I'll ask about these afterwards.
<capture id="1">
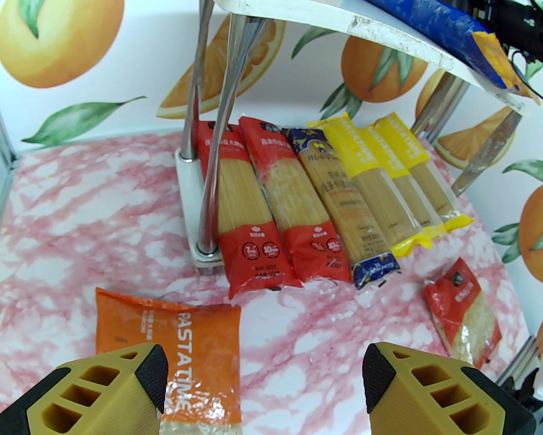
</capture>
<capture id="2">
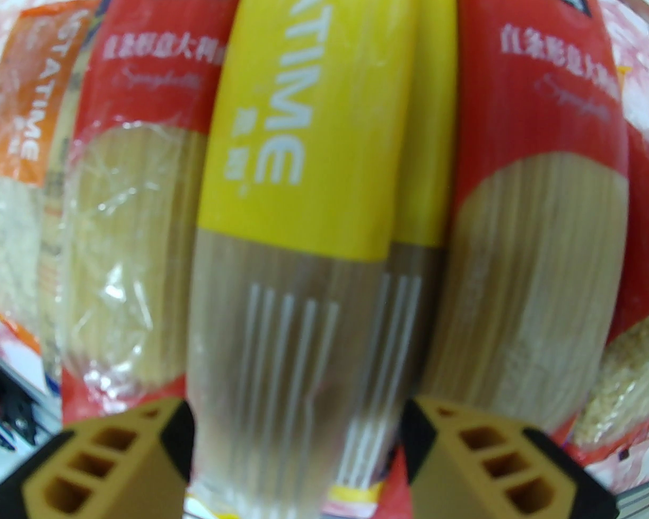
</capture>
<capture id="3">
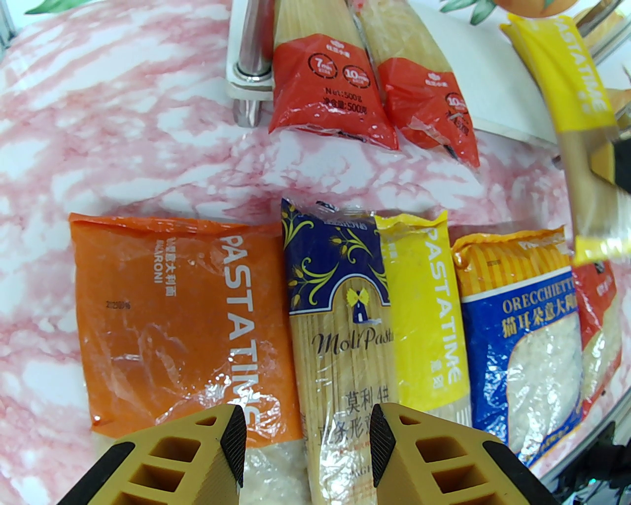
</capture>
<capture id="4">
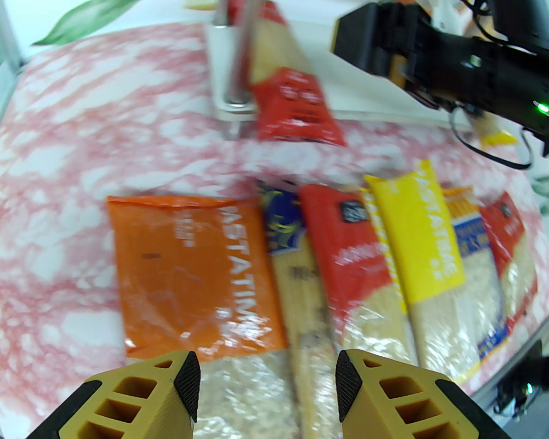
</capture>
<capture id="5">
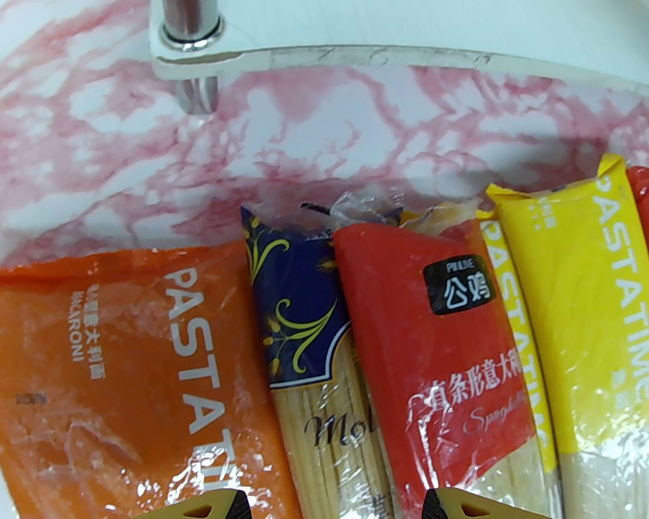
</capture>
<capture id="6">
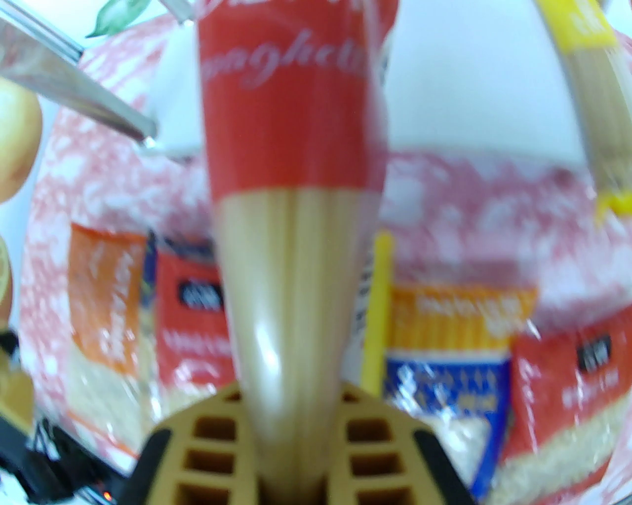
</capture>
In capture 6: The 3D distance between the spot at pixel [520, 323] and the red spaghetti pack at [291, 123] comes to 22.7 centimeters.
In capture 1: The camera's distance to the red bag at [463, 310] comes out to 37.6 centimeters.
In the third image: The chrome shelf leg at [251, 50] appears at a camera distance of 17.9 centimeters.
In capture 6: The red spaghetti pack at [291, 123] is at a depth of 4.5 centimeters.
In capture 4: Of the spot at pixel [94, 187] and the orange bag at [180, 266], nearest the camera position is the orange bag at [180, 266].
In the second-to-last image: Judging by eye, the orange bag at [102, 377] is 15.1 centimeters from the camera.
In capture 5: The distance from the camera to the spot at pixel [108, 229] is 21.3 centimeters.
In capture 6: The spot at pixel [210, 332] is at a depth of 23.3 centimeters.
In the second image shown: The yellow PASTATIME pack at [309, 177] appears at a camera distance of 8.4 centimeters.
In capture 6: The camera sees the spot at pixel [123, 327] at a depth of 28.0 centimeters.
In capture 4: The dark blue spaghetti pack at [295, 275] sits 24.1 centimeters from the camera.
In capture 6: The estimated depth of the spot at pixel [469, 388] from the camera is 18.4 centimeters.
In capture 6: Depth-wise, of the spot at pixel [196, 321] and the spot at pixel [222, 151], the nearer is the spot at pixel [222, 151].
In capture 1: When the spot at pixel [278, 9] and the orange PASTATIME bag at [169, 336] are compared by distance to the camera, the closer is the spot at pixel [278, 9].
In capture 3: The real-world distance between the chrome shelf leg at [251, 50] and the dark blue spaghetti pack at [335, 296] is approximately 16.4 centimeters.
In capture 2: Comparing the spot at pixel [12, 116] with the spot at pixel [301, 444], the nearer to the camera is the spot at pixel [301, 444].
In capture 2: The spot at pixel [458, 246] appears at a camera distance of 11.0 centimeters.
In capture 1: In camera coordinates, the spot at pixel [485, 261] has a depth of 53.3 centimeters.
